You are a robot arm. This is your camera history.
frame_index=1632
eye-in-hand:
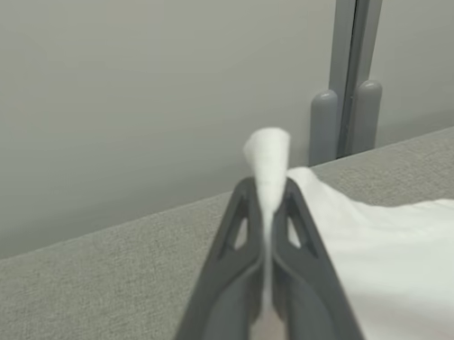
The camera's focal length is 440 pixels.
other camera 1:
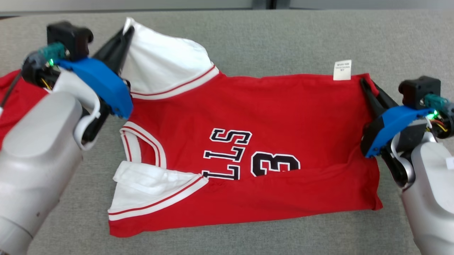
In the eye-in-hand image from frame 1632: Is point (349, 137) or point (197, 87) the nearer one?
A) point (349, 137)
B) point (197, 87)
B
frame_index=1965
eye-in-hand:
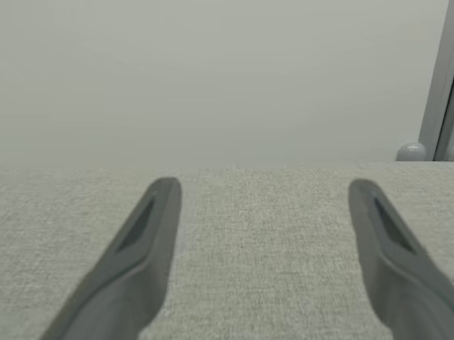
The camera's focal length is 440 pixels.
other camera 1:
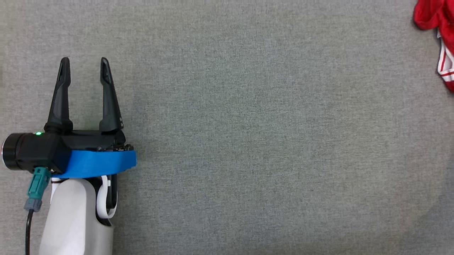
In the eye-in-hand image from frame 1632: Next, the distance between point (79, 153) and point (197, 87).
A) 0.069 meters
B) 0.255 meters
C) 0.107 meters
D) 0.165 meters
D
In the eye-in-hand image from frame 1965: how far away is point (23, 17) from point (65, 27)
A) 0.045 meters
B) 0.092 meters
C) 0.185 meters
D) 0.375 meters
A
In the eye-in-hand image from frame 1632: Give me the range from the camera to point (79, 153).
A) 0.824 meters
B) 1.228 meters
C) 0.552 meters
C
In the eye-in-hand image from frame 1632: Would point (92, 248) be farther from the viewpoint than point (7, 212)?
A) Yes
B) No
B
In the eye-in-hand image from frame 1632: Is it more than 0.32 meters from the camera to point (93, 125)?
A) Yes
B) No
A
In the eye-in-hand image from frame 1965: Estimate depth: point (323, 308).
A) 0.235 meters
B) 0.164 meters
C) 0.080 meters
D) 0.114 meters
B
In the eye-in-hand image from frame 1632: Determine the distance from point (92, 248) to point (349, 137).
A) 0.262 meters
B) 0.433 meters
B
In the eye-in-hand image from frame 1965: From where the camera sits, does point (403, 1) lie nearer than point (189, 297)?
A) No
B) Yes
A
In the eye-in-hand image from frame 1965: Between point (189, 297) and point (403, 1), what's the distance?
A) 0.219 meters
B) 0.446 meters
B
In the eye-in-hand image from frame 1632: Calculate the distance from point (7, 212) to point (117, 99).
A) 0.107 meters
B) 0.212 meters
B
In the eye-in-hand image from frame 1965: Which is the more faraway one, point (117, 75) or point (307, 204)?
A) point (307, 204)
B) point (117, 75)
B
